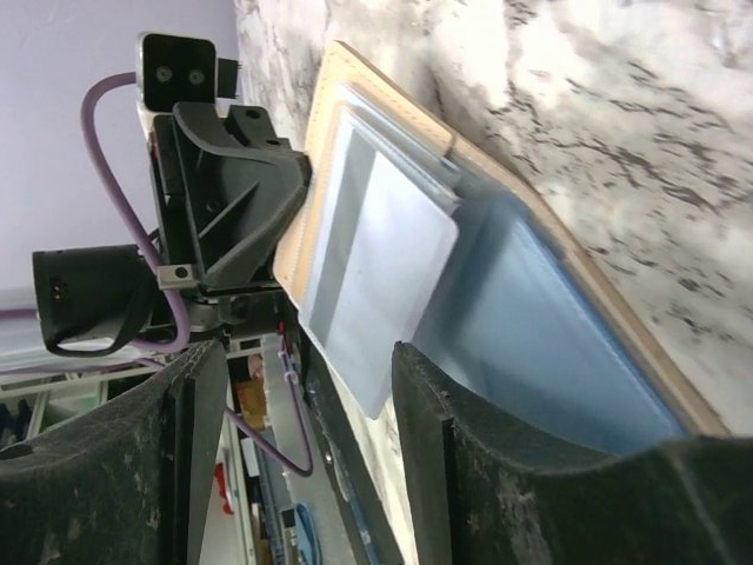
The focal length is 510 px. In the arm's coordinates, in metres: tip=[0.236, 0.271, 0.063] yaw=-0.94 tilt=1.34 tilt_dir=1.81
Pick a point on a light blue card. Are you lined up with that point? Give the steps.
Light blue card: at (541, 330)
Where the gripper would land if lowered vertically: (430, 330)
Error right in the image ≈ 0.039 m
Error up in the image ≈ 0.023 m
Image right, in the arm's axes = (cos(yaw), sin(yaw)) = (cos(-0.94), sin(-0.94)) = (0.590, -0.808)
Image up, in the arm's axes = (-sin(yaw), cos(yaw)) = (0.808, 0.590)
Move = error right · image right + error up · image up = 0.039 · (0.590, -0.808) + 0.023 · (0.808, 0.590) = (0.042, -0.018) m
Goal = tip + move = (0.236, 0.271) + (0.042, -0.018) = (0.278, 0.253) m
Length of the move = √(0.042² + (-0.018)²) = 0.046 m
Lined up (within 0.02 m)? 0.046 ≥ 0.02, so no
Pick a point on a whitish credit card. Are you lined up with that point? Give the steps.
Whitish credit card: at (377, 265)
Where the gripper would land if lowered vertically: (430, 330)
Error right in the image ≈ -0.010 m
Error up in the image ≈ 0.020 m
Image right, in the arm's axes = (cos(yaw), sin(yaw)) = (cos(-0.94), sin(-0.94)) = (0.590, -0.808)
Image up, in the arm's axes = (-sin(yaw), cos(yaw)) = (0.808, 0.590)
Move = error right · image right + error up · image up = -0.010 · (0.590, -0.808) + 0.020 · (0.808, 0.590) = (0.010, 0.020) m
Goal = tip + move = (0.236, 0.271) + (0.010, 0.020) = (0.246, 0.291) m
Length of the move = √(0.010² + 0.020²) = 0.022 m
Lined up (within 0.02 m)? 0.022 ≥ 0.02, so no
